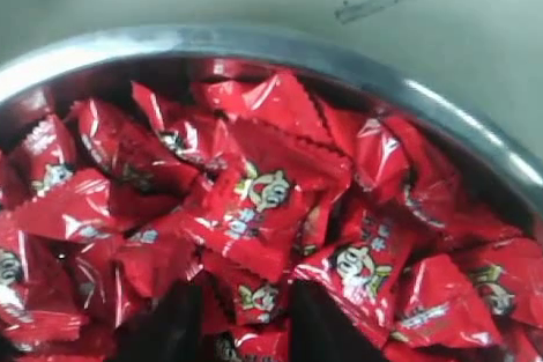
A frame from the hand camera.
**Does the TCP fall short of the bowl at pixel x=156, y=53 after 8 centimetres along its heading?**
No.

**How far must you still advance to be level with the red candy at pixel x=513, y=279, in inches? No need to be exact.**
Roughly 1 inch.

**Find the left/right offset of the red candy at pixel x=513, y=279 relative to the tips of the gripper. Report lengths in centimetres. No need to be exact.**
From here, 7 centimetres to the right.

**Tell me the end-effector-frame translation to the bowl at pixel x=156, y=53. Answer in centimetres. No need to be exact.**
Go 2 centimetres to the left, 5 centimetres up and 4 centimetres forward.

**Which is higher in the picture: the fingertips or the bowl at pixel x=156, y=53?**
The bowl at pixel x=156, y=53 is higher in the picture.

